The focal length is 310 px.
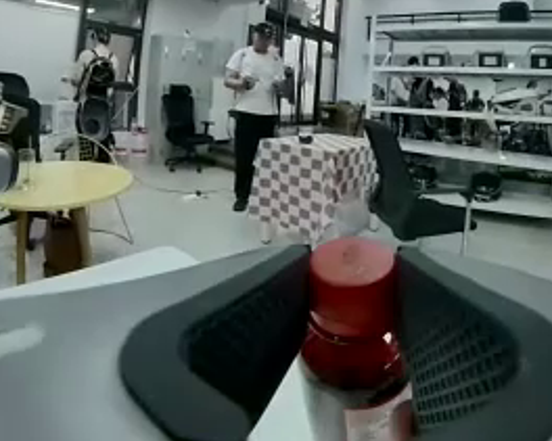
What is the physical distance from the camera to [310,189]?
1998mm

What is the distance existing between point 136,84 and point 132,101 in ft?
0.875

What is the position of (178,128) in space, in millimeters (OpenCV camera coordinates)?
(-1419, -1228, 4469)

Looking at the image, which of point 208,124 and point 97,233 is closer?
point 97,233

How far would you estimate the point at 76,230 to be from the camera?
4.341 feet

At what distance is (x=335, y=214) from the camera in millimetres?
1920

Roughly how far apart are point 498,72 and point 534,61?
0.387 meters

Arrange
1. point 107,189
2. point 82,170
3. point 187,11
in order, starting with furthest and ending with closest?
1. point 187,11
2. point 82,170
3. point 107,189

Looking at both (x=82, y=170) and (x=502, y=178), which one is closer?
(x=82, y=170)

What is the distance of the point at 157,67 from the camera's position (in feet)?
13.789

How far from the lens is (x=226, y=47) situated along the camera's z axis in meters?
4.704

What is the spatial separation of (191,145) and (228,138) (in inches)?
34.54

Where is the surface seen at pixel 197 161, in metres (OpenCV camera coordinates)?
(-1.156, -0.805, 4.704)

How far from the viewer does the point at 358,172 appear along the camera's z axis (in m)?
2.116

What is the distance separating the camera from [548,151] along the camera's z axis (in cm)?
264.2

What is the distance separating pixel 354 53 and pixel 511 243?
5.413 metres

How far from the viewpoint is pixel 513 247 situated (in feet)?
6.870
